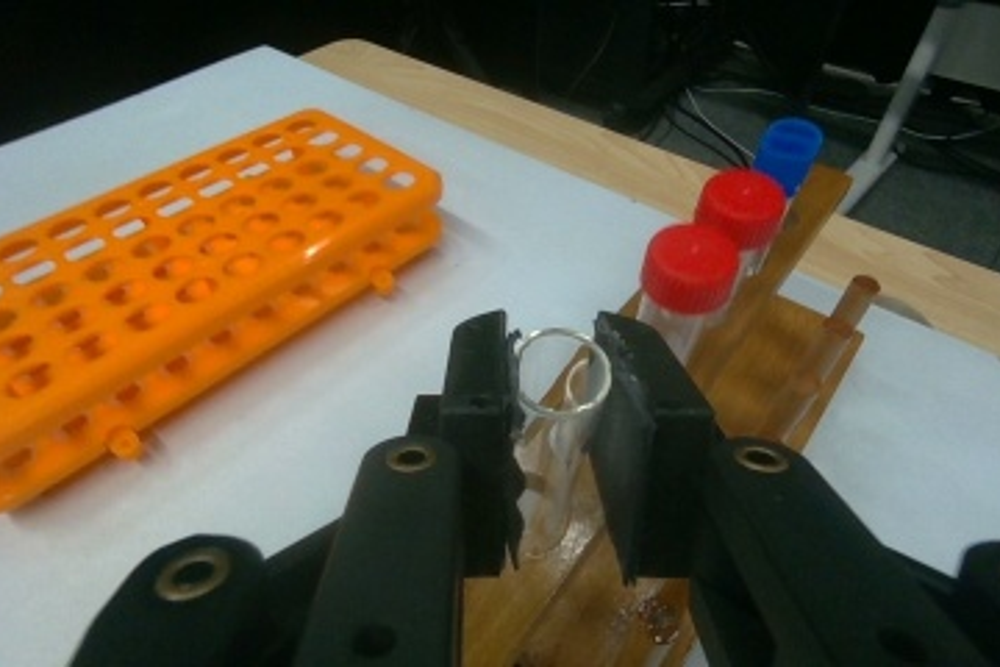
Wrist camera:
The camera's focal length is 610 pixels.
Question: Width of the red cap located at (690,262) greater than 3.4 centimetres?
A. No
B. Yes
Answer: A

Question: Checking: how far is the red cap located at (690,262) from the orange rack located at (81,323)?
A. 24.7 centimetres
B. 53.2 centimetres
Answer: A

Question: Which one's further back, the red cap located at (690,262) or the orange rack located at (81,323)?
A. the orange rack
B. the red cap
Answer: A

